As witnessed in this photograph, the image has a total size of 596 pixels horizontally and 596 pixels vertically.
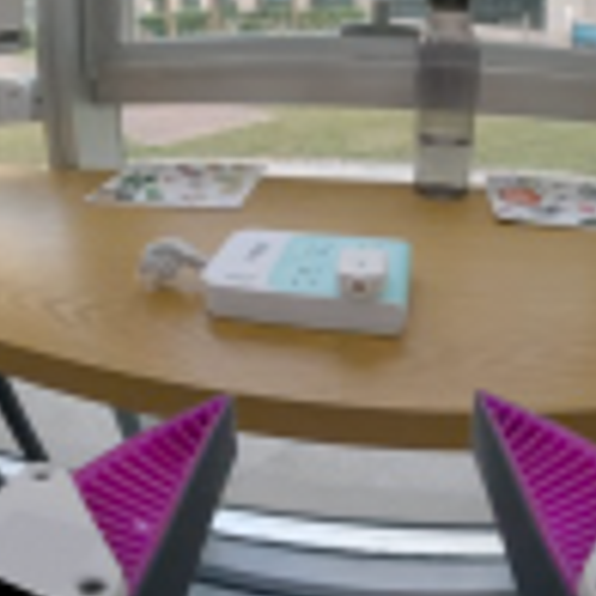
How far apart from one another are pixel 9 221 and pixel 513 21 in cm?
72.5

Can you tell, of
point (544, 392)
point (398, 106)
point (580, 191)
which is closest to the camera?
point (544, 392)

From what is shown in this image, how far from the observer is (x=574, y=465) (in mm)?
105

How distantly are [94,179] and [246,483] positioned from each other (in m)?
0.856

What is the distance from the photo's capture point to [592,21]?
1.931 feet

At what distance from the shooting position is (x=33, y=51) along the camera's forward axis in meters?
0.674

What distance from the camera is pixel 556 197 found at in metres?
0.587

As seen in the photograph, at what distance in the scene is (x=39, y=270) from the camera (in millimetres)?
484

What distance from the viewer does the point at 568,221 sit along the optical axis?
53.1cm

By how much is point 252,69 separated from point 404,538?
1.027 meters

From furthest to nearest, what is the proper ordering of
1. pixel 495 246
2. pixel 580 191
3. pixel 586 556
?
pixel 580 191, pixel 495 246, pixel 586 556

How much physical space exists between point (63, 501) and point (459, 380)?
0.288 meters

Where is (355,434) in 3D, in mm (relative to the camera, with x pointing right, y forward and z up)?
(35, 336, -90)

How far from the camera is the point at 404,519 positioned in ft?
3.834

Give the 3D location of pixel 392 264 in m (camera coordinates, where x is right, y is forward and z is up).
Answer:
(0.074, 0.417, 0.026)

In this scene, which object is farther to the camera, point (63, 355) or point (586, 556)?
point (63, 355)

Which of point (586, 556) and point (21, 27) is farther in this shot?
point (21, 27)

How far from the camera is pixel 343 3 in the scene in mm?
667

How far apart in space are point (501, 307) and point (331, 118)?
49.1 centimetres

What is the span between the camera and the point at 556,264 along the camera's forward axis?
459 millimetres

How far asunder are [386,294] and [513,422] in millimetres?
254

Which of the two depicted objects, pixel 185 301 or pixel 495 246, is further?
pixel 495 246

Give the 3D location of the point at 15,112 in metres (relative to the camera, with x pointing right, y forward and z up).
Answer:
(-0.475, 0.751, 0.280)
